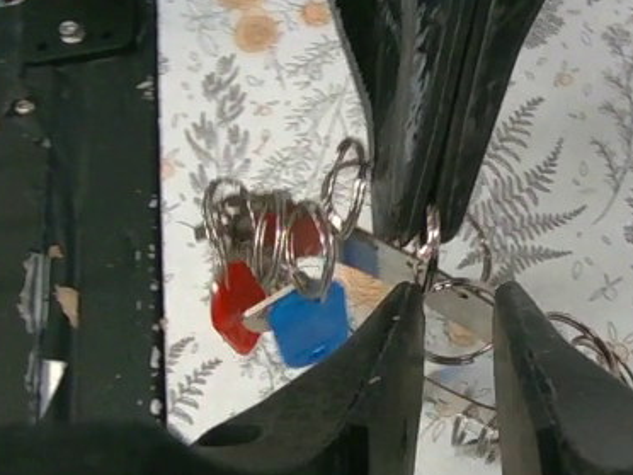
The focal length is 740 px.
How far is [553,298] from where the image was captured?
372 millimetres

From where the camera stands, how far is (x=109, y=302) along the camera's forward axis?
425 millimetres

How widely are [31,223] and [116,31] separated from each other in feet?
0.422

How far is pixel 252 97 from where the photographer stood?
0.453 metres

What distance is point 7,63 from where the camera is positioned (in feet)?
1.619

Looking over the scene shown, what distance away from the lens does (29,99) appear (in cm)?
47.7

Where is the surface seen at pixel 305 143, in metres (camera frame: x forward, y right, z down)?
(0.435, -0.005, -0.055)

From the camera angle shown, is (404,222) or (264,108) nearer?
(404,222)

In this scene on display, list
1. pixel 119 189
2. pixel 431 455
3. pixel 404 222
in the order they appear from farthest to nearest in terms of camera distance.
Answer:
pixel 119 189, pixel 431 455, pixel 404 222

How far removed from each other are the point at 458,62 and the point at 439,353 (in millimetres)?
261

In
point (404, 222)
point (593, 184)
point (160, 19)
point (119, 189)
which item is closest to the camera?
point (404, 222)

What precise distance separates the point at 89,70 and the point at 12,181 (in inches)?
3.18

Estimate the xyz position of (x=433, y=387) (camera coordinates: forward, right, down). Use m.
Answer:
(0.371, 0.059, 0.076)

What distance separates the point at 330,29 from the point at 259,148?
0.295 feet

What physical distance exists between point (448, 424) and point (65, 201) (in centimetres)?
25.1

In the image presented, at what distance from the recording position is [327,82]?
1.466 ft

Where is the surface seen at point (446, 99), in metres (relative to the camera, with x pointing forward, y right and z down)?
(0.134, 0.024, -0.026)

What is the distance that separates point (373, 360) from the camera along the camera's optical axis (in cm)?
10.2

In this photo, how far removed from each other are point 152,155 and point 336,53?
0.406 feet

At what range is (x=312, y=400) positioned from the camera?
8.9 centimetres

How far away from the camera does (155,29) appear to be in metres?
0.488

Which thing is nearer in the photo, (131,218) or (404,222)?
(404,222)
